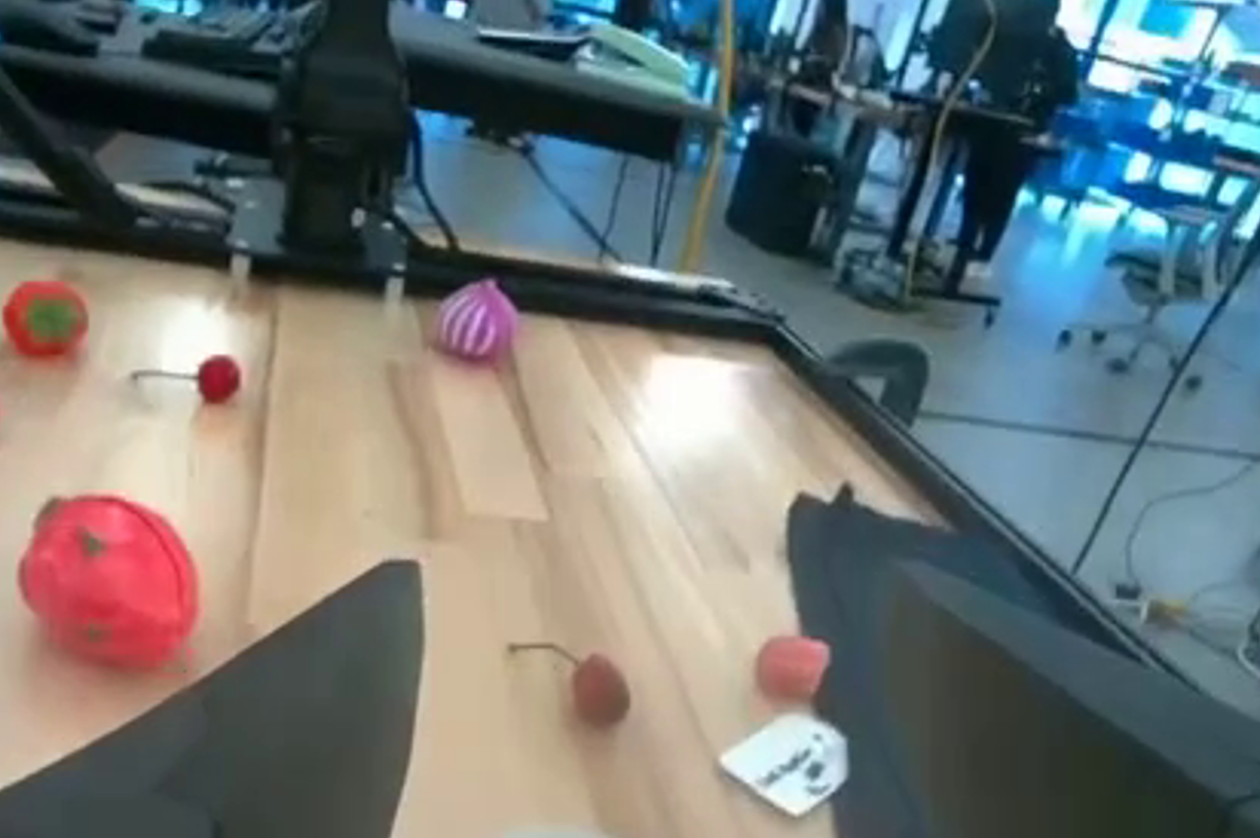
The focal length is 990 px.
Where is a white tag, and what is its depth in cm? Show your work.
Position in the image: (787, 763)
Opposite edges: (760, 729), (827, 796)
Span in the image = sqrt((827 - 760)^2 + (796 - 729)^2) = 95 px
Physical span ≈ 3.4 cm
Distance from the camera = focal length * physical span / span in the image = 990 * 3.4 / 95 = 35.4 cm
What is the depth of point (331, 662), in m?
0.078
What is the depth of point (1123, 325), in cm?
431.1
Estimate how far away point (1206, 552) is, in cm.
280.3
